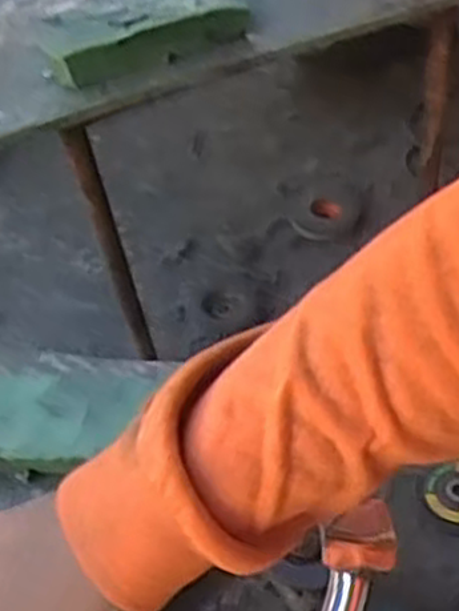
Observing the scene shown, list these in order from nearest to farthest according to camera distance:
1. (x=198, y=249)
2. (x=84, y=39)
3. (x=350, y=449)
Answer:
(x=350, y=449) → (x=84, y=39) → (x=198, y=249)

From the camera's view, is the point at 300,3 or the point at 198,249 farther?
the point at 198,249

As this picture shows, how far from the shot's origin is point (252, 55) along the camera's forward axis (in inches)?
32.11

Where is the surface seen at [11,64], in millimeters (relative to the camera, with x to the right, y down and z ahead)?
(-184, -205, 836)

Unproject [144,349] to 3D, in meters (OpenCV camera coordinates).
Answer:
(-0.091, 0.049, 1.032)

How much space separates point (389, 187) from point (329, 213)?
0.106m

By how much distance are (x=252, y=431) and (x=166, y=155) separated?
3.484ft

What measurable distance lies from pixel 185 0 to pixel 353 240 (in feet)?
1.615

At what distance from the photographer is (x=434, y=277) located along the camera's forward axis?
32.2 centimetres

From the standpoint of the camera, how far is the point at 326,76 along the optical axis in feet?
4.644

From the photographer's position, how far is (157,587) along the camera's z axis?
13.13 inches

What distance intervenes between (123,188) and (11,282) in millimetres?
202

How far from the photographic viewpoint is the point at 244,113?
1415mm

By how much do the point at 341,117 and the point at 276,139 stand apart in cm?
10.3

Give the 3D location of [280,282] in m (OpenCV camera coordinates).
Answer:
(0.066, -0.028, 1.196)

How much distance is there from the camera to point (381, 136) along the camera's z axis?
1329mm

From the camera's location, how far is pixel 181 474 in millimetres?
321

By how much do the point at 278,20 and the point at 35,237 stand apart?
55.7 centimetres

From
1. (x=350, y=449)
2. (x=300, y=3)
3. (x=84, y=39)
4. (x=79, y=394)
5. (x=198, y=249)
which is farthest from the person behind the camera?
(x=198, y=249)

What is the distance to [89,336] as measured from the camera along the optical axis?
46.72 inches

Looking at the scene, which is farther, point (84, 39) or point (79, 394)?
point (84, 39)

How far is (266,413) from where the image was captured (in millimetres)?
331
